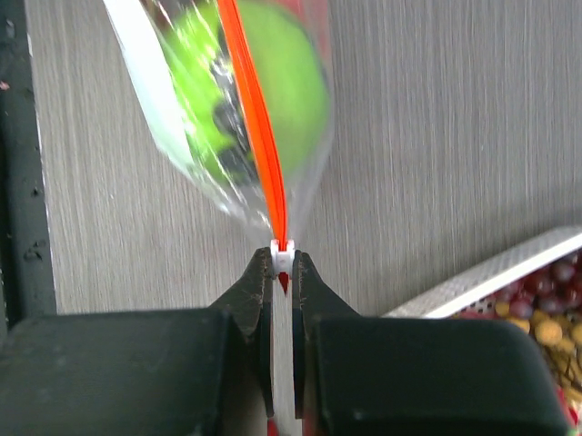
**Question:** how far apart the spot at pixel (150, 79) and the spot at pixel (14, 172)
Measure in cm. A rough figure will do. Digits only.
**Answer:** 28

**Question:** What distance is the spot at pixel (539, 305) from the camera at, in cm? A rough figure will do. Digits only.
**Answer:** 33

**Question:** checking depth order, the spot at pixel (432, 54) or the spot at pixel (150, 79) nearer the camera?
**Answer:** spot at pixel (150, 79)

